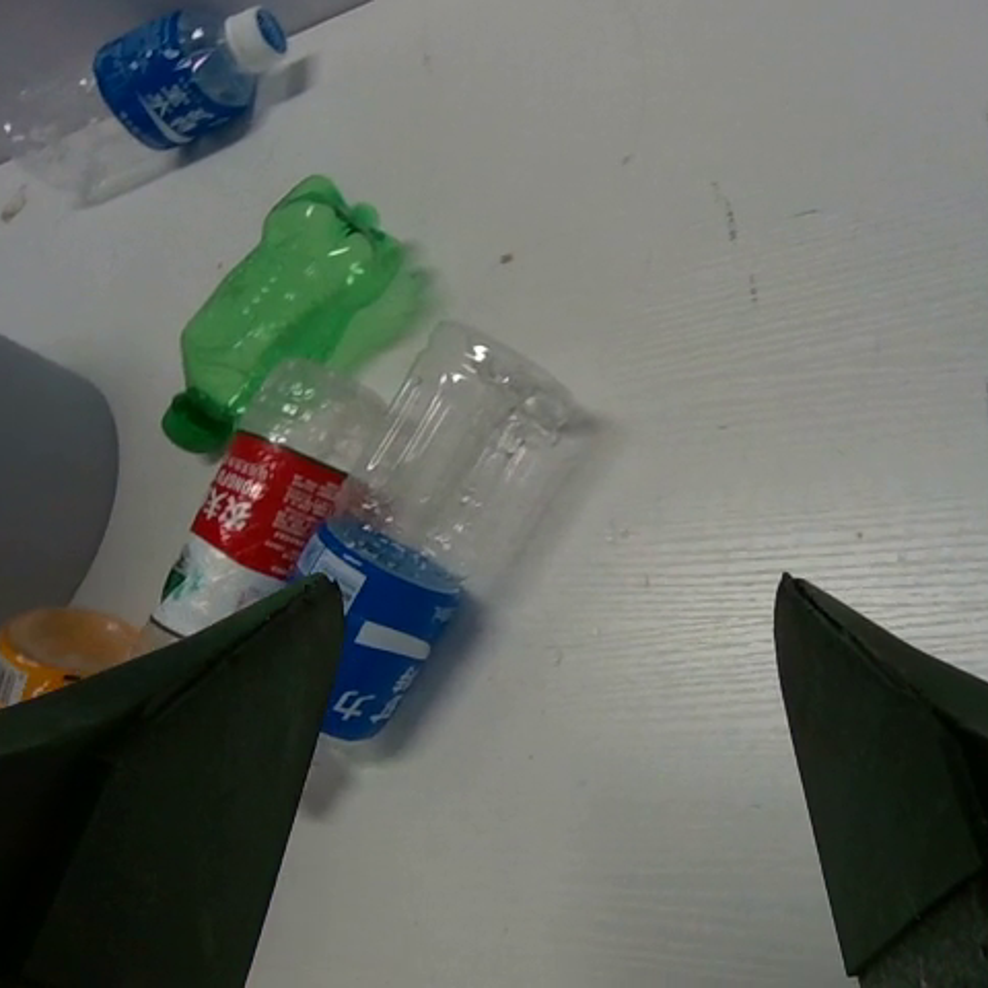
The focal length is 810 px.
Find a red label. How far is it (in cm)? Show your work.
Position in the image: (268, 499)
Edges: (241, 562), (293, 450)
Apparent span = √((293 − 241)² + (562 − 450)²) = 123 px
True span ≈ 5.1 cm
Distance = focal length × true span / apparent span = 810 × 5.1 / 123 = 33.6 cm
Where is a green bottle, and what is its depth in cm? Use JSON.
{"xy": [324, 262], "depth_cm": 37.2}
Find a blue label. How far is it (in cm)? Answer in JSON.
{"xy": [149, 87], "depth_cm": 48.4}
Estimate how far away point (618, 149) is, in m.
0.384
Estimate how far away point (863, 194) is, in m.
0.325
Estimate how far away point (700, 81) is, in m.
0.375
